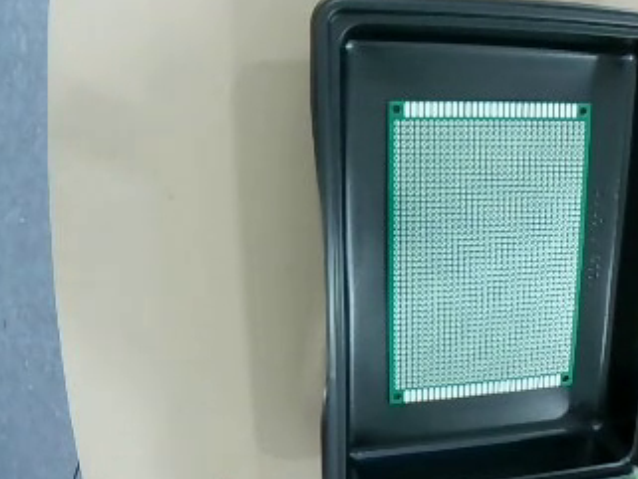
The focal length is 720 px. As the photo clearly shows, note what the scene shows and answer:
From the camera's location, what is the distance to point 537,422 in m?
0.29

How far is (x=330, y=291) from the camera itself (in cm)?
23.4

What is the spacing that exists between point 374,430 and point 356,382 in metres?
0.02

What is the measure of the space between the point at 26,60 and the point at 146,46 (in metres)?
0.93

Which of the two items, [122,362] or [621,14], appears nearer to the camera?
[621,14]

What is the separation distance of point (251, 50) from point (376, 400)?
0.460 feet

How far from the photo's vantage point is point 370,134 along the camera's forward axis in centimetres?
25.0

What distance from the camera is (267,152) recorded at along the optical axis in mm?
252

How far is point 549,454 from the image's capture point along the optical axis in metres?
0.28

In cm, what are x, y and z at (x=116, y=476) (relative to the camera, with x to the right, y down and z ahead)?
(-8.5, 9.5, 27.6)

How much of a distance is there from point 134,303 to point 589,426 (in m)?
0.19

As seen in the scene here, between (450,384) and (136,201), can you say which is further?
(450,384)

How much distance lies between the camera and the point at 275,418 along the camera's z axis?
10.91 inches

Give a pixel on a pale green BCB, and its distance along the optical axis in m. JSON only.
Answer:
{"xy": [487, 251], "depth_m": 0.266}

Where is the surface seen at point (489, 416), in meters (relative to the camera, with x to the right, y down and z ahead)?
(0.069, 0.073, 0.284)

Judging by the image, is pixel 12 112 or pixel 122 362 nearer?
pixel 122 362

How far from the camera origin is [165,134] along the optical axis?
0.25m

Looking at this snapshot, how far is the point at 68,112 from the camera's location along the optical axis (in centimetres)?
24.1
